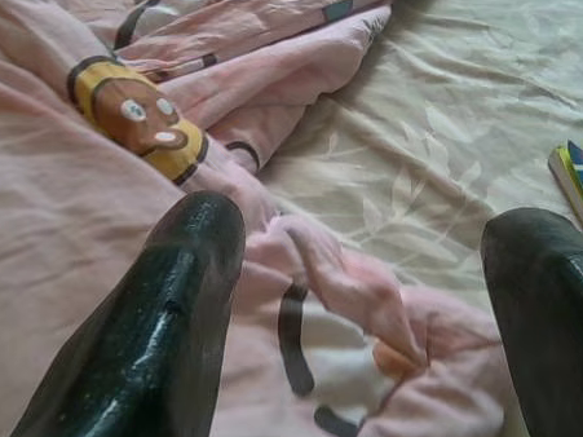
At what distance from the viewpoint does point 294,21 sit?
14.44 inches

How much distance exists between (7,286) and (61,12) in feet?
0.477

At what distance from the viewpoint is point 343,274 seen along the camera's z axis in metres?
0.250

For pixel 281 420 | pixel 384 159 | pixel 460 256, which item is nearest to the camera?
pixel 281 420

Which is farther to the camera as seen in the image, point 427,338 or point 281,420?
point 427,338

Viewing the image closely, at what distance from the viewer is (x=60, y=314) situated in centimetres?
19.4

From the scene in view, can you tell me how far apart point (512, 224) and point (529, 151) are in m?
0.301

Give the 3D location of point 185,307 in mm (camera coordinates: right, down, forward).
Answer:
(-13, 11, 68)

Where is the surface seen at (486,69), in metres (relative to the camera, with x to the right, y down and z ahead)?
(0.166, -0.127, 0.426)

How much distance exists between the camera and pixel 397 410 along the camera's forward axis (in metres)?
0.222

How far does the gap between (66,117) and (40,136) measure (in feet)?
0.047

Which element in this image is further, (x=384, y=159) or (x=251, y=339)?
(x=384, y=159)

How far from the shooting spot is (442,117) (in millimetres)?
380

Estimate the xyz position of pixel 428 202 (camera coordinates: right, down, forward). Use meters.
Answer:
(0.085, -0.010, 0.317)

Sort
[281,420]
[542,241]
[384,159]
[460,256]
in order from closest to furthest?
1. [542,241]
2. [281,420]
3. [460,256]
4. [384,159]

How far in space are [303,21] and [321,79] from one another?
0.052 m

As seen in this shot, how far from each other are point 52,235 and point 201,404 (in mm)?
151

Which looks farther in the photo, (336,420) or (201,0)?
(201,0)

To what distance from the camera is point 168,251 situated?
77 mm

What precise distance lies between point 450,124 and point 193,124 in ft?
0.648

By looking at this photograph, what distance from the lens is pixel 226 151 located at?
279 mm

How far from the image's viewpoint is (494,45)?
45.2 cm

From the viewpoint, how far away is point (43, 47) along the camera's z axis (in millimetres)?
244
